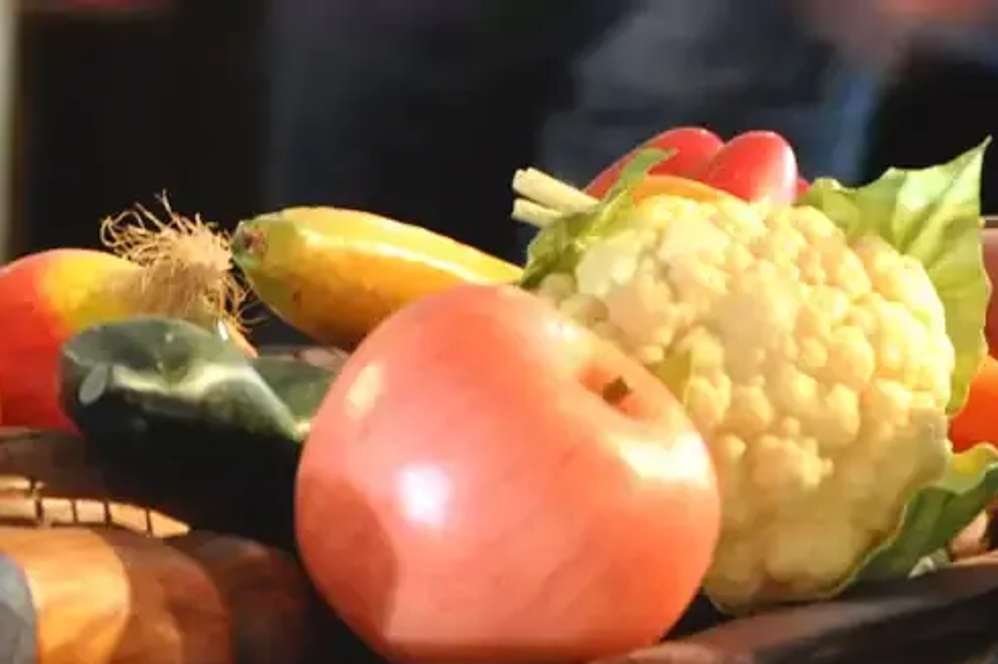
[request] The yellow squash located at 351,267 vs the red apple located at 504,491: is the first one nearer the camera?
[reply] no
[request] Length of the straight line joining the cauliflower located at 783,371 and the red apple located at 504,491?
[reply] I'd say 10 cm.
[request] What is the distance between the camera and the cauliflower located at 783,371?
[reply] The camera is 61 cm from the cauliflower located at 783,371.
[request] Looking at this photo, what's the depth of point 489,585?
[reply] It's 54 cm away.
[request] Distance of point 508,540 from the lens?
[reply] It's 54 cm away.
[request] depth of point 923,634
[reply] Somewhere near 59 cm.
